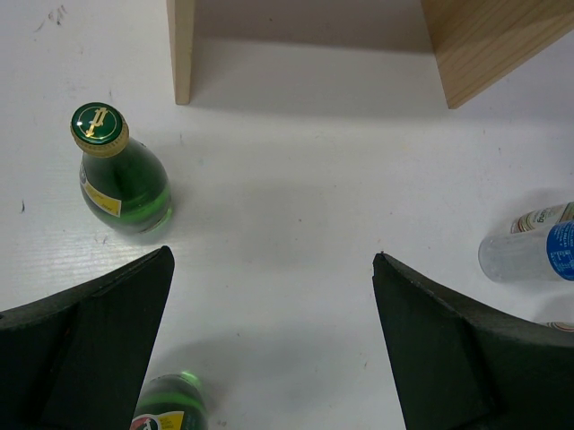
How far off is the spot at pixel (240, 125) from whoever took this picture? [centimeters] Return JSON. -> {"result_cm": 41.3}
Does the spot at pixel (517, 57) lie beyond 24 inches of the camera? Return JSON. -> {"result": false}
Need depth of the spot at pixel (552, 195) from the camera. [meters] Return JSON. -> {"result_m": 0.537}
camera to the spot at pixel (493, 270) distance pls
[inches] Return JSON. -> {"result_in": 17.9}
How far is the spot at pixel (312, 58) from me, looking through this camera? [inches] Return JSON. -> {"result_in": 18.2}
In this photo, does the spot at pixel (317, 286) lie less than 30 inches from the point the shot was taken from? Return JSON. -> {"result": true}
